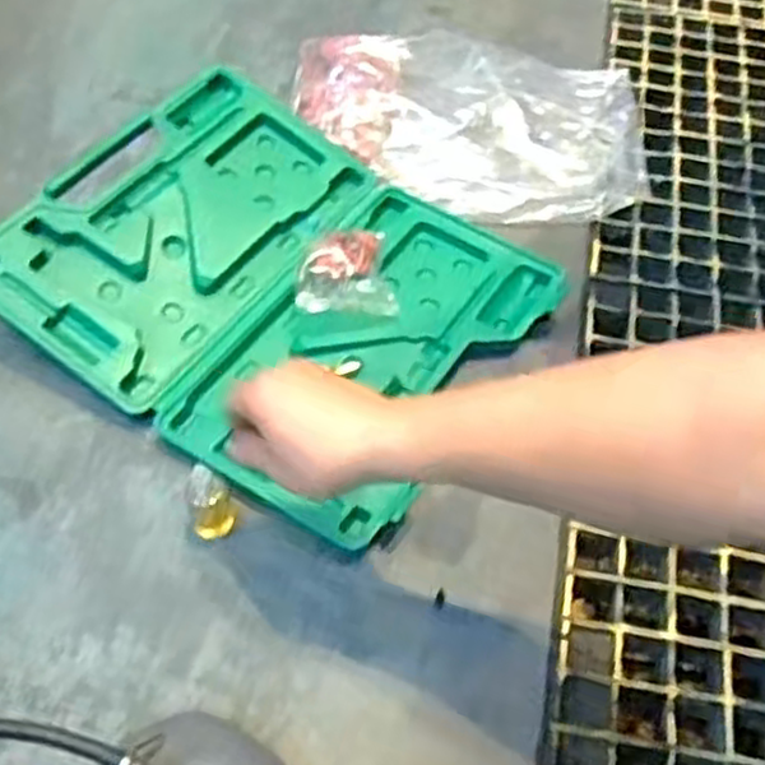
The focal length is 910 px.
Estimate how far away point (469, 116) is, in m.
0.926
